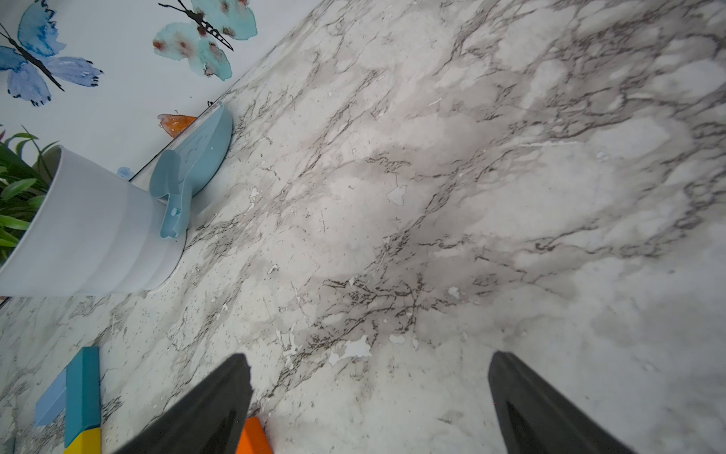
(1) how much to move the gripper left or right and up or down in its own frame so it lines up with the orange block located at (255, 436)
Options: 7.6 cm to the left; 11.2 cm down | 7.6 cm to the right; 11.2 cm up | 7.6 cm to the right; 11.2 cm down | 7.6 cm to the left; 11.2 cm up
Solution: 7.6 cm to the left; 11.2 cm down
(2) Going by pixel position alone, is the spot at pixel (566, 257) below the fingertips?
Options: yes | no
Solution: no
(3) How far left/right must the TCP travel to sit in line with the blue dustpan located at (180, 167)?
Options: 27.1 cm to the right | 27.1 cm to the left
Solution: 27.1 cm to the left
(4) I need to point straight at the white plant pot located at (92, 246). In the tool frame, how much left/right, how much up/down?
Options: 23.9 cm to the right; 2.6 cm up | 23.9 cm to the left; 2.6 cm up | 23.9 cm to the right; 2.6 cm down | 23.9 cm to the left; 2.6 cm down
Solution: 23.9 cm to the left; 2.6 cm down
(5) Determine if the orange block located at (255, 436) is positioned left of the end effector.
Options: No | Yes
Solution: Yes
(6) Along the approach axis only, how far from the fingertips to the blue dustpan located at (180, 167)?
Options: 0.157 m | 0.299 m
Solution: 0.299 m
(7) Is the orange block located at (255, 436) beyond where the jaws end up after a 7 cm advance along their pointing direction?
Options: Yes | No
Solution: No
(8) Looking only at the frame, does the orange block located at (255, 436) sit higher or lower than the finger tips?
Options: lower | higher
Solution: lower
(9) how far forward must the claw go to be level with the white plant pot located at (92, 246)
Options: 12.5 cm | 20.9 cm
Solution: 12.5 cm
